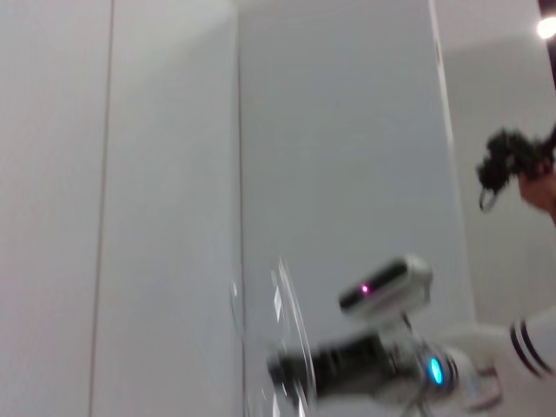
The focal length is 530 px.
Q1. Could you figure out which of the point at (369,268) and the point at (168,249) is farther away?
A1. The point at (369,268).

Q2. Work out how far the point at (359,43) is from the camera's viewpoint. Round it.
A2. About 0.97 m.

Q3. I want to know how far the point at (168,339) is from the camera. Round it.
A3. About 0.75 m.

